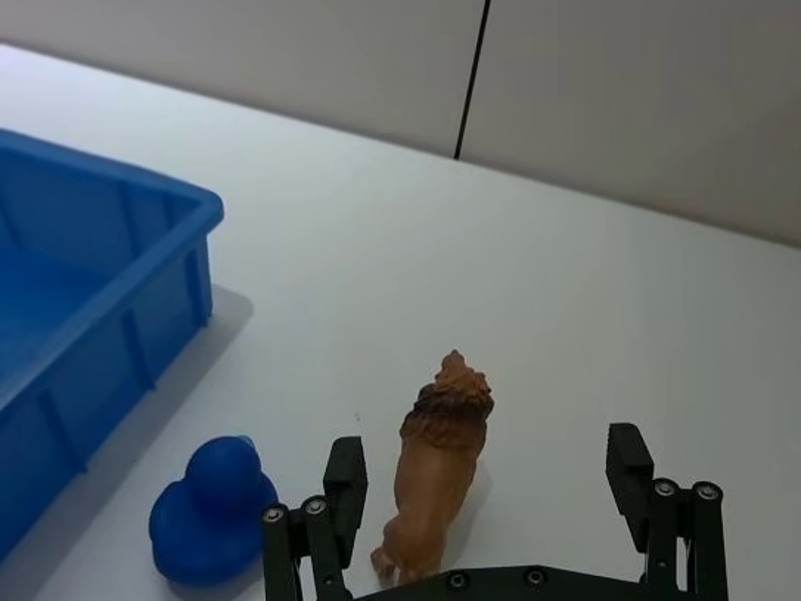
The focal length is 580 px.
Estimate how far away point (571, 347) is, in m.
0.37
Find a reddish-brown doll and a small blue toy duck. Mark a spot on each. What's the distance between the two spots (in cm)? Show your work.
Reddish-brown doll: pixel (435, 464), depth ≈ 22.2 cm
Small blue toy duck: pixel (211, 508), depth ≈ 21.3 cm
Offset across the image ≈ 8.3 cm
Depth offset = 22.2 − 21.3 = 0.9 cm
Distance = √(offset across the image² + depth offset²) = √(8.3² + 0.9²) = 8.3 cm
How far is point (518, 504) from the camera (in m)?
0.28
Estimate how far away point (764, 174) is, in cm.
48.6
